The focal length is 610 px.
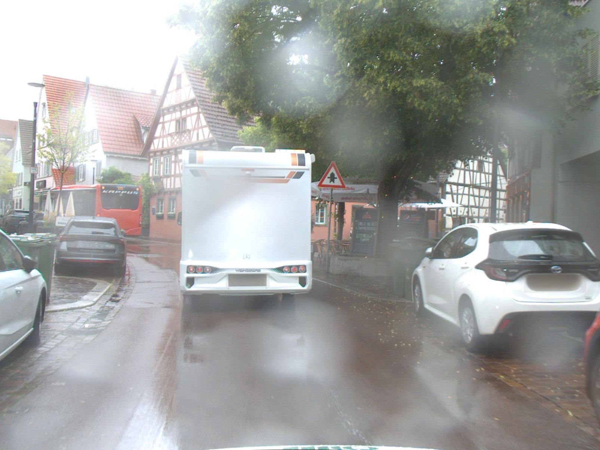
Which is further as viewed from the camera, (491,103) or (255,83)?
(255,83)

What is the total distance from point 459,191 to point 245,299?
40178 millimetres

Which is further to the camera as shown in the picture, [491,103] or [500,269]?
[491,103]

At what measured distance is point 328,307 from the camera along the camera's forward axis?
10624 mm

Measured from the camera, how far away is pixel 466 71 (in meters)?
11.0

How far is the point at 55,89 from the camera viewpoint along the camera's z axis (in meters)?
61.7

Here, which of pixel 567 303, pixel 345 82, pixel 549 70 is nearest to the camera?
pixel 567 303

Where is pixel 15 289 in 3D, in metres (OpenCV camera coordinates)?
(-2.69, 0.58, 5.73)

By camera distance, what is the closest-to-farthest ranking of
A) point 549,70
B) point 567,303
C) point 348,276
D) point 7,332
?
1. point 7,332
2. point 567,303
3. point 549,70
4. point 348,276

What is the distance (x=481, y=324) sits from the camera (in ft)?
22.9

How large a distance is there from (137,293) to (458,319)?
273 inches

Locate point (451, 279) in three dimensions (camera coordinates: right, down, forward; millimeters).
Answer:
(2046, 697, 8180)

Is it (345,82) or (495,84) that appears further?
(345,82)

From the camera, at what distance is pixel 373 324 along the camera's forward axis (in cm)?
896

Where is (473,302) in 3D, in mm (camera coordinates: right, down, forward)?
(1990, 849, 6977)

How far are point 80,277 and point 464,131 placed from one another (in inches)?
383

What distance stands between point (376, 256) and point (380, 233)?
2.23ft

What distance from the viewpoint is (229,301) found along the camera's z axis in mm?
9958

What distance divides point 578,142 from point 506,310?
10.6 metres

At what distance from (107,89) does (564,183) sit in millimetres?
41058

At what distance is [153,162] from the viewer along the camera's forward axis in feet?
131

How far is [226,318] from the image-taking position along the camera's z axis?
974cm

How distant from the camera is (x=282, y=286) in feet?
32.9
